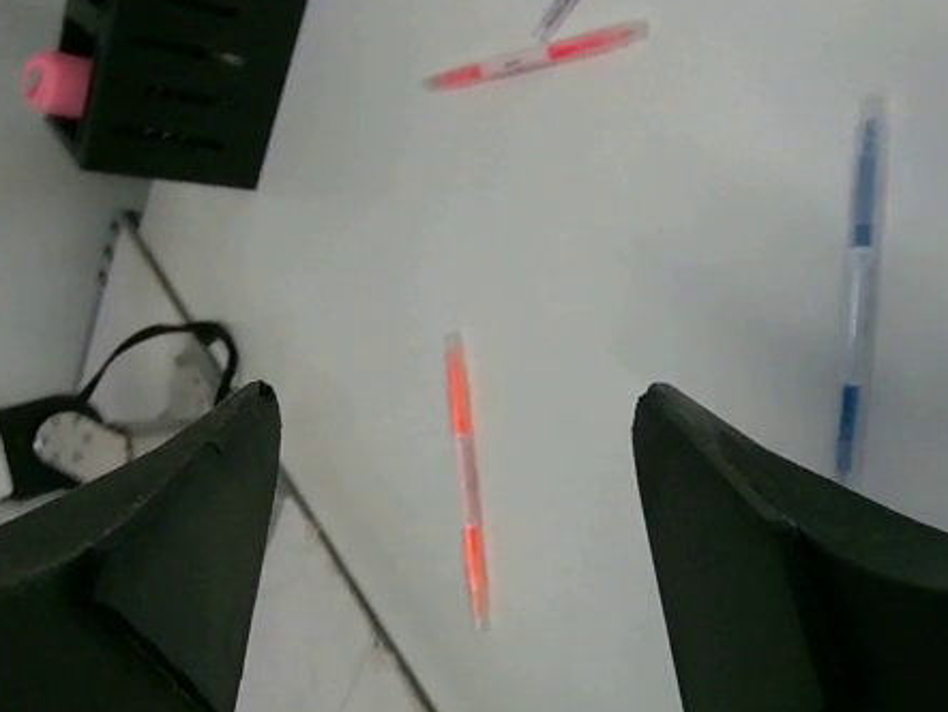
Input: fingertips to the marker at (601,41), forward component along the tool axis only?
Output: That'd be 255 mm.
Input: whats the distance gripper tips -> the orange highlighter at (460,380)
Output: approx 305 mm
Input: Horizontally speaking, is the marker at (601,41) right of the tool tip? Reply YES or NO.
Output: YES.
